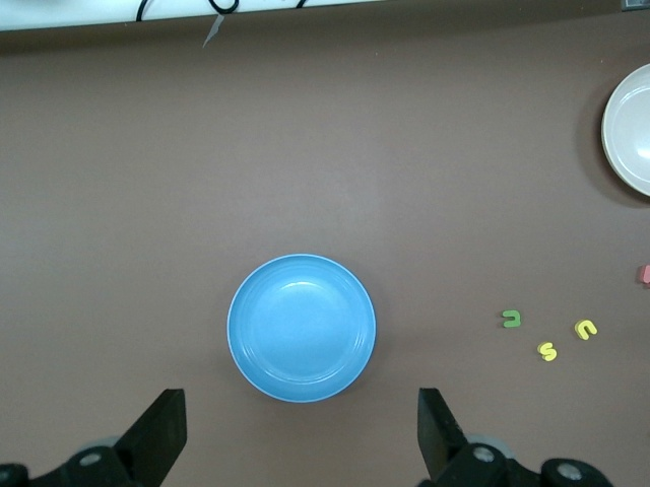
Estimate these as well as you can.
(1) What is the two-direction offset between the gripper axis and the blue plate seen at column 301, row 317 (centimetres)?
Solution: left by 2.8 centimeters and down by 6.7 centimeters
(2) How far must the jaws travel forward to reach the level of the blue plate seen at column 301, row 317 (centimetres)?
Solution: approximately 37.6 centimeters
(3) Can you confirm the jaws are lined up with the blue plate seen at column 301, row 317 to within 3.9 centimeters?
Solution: no
